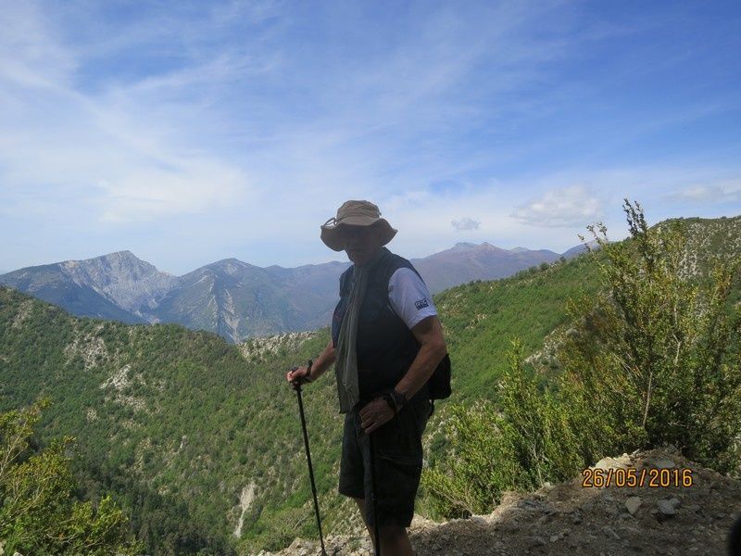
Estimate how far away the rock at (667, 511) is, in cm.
491.8
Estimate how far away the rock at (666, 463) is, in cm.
594.1
